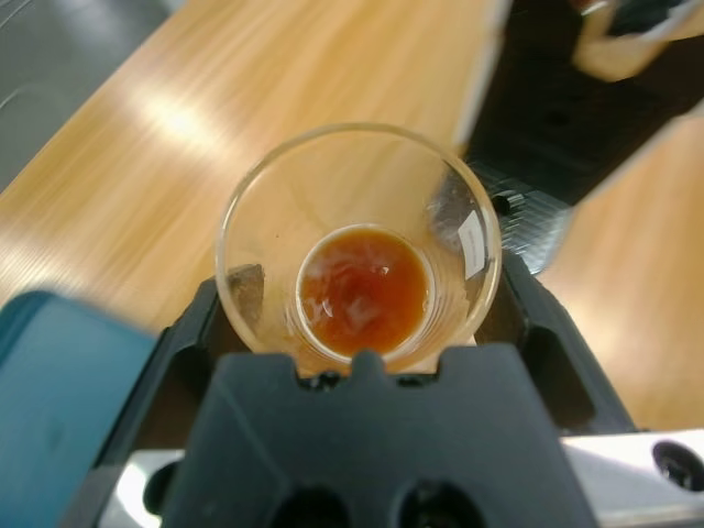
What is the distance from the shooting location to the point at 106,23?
1.402m

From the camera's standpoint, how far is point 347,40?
30.2 cm

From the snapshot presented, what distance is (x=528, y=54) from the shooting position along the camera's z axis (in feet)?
0.493

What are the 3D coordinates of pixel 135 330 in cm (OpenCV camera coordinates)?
(-15.8, 3.2, 23.1)

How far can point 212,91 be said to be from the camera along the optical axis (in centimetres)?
29.1

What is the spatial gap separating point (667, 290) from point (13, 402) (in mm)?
467

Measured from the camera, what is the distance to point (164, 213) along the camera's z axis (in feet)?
0.851

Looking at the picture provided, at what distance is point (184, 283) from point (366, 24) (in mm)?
288

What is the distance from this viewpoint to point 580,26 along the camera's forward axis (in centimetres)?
12.6

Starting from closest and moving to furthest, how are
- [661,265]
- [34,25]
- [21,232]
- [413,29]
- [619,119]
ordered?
[619,119] → [661,265] → [21,232] → [413,29] → [34,25]

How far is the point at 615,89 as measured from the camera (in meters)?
0.144

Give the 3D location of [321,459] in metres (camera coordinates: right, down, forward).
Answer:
(-0.005, 0.023, 0.044)

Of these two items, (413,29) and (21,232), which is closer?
(21,232)

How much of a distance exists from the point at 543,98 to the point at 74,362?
0.336m

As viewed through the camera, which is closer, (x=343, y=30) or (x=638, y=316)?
(x=638, y=316)

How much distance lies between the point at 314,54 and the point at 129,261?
241mm

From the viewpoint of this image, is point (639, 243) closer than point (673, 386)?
No

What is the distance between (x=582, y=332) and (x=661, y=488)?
21.2 centimetres

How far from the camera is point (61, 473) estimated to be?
20.7cm

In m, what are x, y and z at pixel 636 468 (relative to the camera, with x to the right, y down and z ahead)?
(0.039, 0.026, 0.045)

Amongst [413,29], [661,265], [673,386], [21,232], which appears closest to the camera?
[673,386]

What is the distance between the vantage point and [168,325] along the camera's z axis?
235 millimetres

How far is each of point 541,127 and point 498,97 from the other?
0.029 metres
